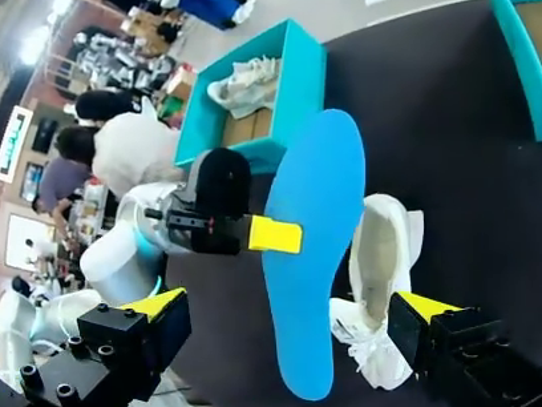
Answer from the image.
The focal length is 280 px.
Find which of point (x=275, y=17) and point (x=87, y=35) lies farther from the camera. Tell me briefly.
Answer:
Farther: point (x=87, y=35)
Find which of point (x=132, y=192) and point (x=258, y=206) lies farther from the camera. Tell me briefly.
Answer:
Farther: point (x=258, y=206)
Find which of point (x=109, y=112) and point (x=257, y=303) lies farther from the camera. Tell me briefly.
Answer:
Farther: point (x=109, y=112)
